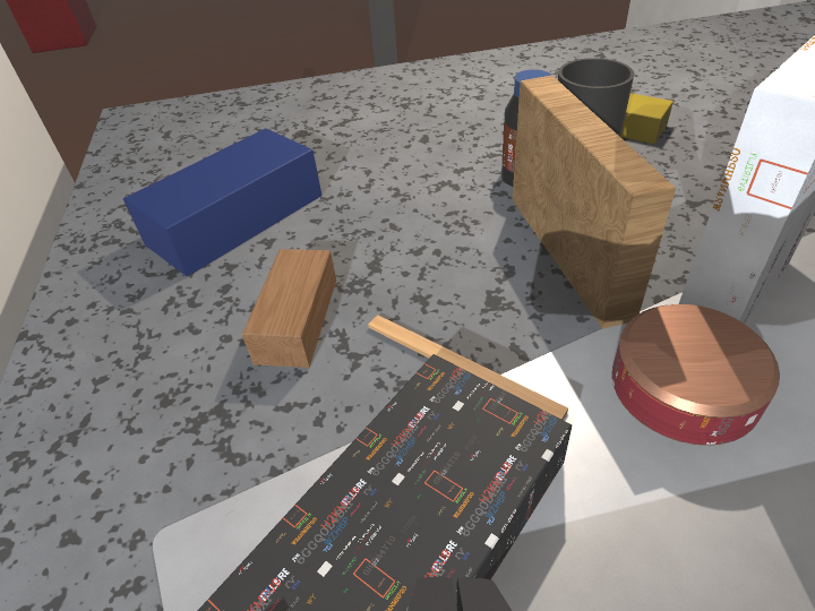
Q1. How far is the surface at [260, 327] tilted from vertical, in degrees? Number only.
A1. 89

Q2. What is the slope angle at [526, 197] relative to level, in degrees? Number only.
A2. 90

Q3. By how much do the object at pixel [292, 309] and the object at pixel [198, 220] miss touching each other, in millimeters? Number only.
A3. 67

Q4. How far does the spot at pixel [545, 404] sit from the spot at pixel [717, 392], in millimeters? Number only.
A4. 93

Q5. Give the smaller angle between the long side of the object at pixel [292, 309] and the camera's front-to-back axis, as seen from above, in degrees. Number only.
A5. 11

